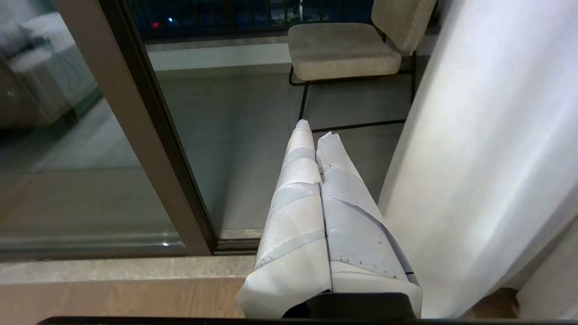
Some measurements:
What distance is the point at <97, 150> from the camera at?
a: 2.85 m
b: 1.60 m
Answer: b
Estimate how far from the lens the point at <262, 130> is.
a: 3.04 m
b: 0.97 m
c: 1.71 m
Answer: c
i need the depth for the point at <171, 127>
a: 0.78 m
b: 1.12 m
Answer: a
Estimate the camera's range to the point at <244, 94>.
a: 2.00 m
b: 1.24 m
Answer: a
What is the depth value of the point at <482, 309>?
a: 0.44 m
b: 0.31 m
c: 0.91 m
d: 0.64 m
Answer: c
